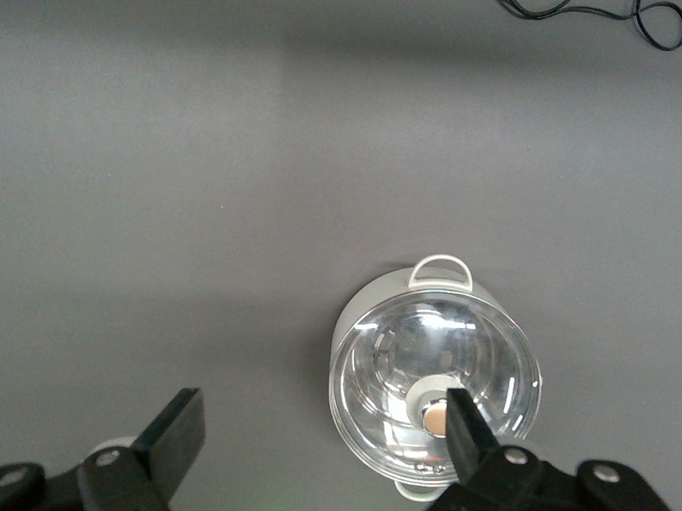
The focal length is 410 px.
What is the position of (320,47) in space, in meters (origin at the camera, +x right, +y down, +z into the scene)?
(-0.031, -0.274, 0.535)

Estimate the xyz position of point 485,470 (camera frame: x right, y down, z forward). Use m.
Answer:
(0.034, 0.052, 0.099)

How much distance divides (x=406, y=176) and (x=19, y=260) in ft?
1.85

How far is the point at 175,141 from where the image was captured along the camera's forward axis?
55.8 centimetres

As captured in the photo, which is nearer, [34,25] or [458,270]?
[458,270]

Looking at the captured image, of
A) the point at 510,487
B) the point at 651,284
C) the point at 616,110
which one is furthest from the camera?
the point at 651,284

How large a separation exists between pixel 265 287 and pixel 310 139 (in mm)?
215

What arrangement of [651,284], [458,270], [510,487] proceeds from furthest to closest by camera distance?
[651,284] → [458,270] → [510,487]

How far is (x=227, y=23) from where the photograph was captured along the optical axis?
0.53 m

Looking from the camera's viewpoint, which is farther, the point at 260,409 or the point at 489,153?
the point at 260,409

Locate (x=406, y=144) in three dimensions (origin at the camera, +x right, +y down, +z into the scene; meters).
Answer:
(0.084, -0.151, 0.551)

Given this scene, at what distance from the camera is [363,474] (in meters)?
0.63

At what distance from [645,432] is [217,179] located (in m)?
0.72

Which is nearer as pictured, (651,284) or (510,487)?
(510,487)

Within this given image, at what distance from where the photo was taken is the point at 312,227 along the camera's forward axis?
57.2 cm

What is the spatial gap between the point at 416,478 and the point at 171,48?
611 mm

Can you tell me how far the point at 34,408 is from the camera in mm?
625

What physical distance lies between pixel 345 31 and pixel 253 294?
0.38 metres

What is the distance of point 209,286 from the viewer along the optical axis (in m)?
0.59

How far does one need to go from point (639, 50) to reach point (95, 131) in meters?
0.73

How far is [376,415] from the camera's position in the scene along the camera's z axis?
0.49 metres

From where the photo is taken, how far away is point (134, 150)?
56.1 cm

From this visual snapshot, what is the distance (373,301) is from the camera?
1.541 feet
